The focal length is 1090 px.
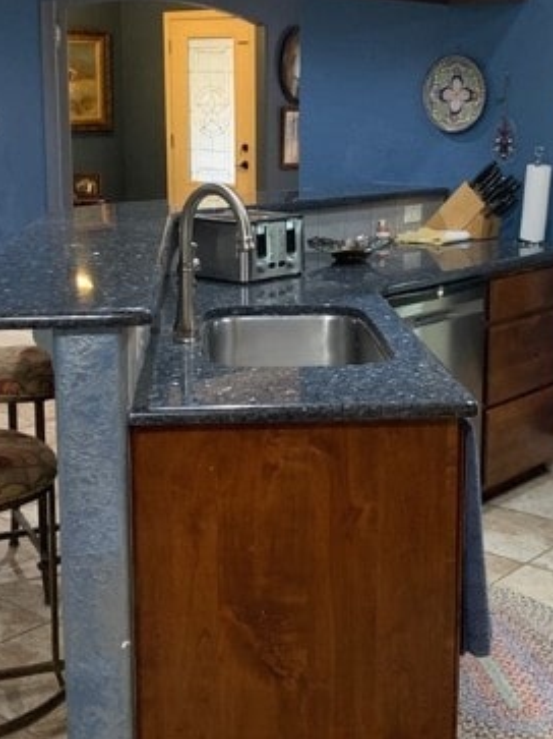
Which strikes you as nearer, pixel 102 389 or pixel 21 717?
pixel 102 389

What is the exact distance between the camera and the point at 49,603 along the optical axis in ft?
10.0

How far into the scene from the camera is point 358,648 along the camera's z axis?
2.12 metres

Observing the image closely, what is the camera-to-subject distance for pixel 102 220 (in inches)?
154

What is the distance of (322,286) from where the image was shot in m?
3.32

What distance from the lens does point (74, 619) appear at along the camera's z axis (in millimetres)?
2089

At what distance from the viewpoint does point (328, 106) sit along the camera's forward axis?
16.2 feet

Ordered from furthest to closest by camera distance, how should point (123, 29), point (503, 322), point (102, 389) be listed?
point (123, 29) > point (503, 322) > point (102, 389)

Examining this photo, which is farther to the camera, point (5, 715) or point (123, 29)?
point (123, 29)

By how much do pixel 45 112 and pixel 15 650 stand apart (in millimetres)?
4159

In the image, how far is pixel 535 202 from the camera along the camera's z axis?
4.20 meters

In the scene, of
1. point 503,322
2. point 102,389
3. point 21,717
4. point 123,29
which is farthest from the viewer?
point 123,29

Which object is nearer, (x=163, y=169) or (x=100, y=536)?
(x=100, y=536)

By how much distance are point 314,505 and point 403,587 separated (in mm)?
236

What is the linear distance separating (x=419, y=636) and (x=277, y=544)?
330 mm

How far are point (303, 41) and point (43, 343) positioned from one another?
2394 millimetres

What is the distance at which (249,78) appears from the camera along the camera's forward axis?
8.05 metres

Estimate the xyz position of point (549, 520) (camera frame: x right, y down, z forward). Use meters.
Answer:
(0.98, 0.54, 3.94)

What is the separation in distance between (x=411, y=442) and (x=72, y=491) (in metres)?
0.63

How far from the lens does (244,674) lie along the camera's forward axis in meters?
2.12

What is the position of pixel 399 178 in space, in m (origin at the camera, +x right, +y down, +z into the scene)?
(0.54, -0.85, 4.75)

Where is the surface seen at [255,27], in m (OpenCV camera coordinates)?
(-0.14, -2.22, 6.95)

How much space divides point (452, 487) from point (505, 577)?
151 centimetres
